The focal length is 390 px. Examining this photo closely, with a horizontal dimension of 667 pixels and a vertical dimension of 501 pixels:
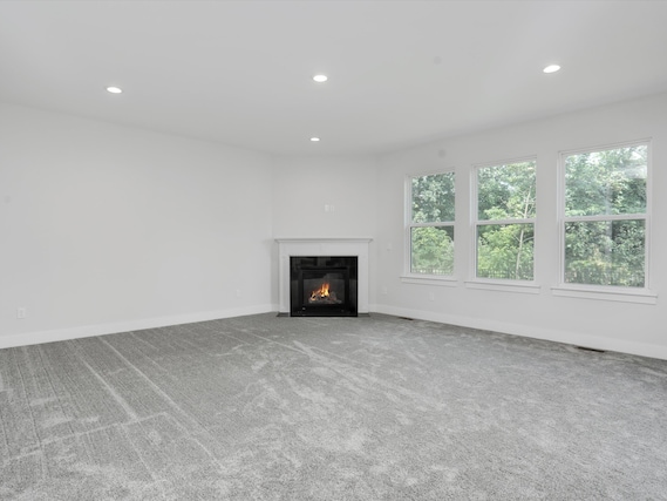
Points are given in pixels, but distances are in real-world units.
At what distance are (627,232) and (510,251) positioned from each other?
121cm

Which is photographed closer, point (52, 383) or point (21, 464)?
point (21, 464)

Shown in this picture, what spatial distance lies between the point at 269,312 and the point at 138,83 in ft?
12.5

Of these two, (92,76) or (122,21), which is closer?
(122,21)

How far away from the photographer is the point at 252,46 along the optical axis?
2.91 meters

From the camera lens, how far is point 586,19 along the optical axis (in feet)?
8.59

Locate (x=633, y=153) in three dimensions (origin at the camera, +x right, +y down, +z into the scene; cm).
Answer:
(312, -101, 412)

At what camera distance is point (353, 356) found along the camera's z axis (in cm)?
380

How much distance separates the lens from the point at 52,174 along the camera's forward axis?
14.1ft

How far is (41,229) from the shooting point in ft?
13.8

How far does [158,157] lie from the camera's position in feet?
16.9

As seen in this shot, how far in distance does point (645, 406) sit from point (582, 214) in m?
2.36

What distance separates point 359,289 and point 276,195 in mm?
2085

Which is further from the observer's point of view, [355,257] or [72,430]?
[355,257]

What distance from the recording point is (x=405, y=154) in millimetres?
6110

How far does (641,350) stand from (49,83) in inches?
249

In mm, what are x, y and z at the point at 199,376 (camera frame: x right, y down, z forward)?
(-1118, 1047, 3182)

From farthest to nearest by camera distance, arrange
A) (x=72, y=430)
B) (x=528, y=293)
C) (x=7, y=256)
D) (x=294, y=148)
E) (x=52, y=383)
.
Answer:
(x=294, y=148), (x=528, y=293), (x=7, y=256), (x=52, y=383), (x=72, y=430)

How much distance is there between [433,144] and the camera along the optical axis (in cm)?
576

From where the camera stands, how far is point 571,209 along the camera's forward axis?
14.8 feet

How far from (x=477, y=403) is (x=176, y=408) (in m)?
2.06

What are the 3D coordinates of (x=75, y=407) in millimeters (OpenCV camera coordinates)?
(-1731, 1053, 2528)

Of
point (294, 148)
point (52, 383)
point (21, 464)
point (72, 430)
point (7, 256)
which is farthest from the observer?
point (294, 148)
